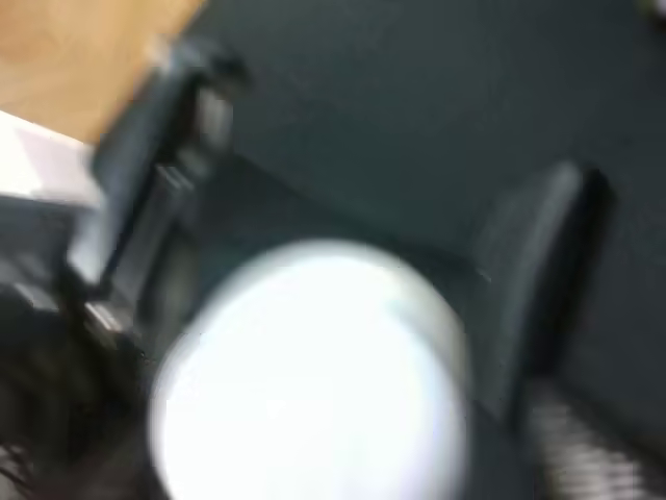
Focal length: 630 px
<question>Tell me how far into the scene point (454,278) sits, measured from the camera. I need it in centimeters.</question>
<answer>about 45.6 centimeters</answer>
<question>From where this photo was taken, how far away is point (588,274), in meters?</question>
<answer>about 0.416 meters</answer>
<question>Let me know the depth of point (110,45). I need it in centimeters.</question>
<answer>about 115.2 centimeters</answer>
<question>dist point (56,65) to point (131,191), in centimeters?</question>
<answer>about 122.4 centimeters</answer>
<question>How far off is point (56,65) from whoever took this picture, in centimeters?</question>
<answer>about 126.2 centimeters</answer>
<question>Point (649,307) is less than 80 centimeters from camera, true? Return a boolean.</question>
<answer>true</answer>
